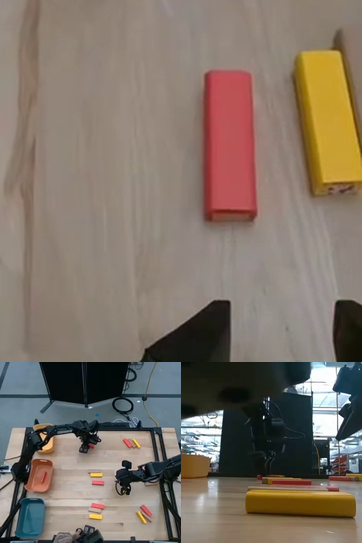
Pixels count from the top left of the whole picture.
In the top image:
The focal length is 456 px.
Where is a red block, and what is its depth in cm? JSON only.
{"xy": [229, 124], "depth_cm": 21.9}
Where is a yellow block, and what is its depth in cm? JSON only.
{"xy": [328, 122], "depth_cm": 22.3}
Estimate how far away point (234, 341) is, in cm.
20.3
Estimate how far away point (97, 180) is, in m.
0.22
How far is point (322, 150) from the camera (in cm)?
21.9
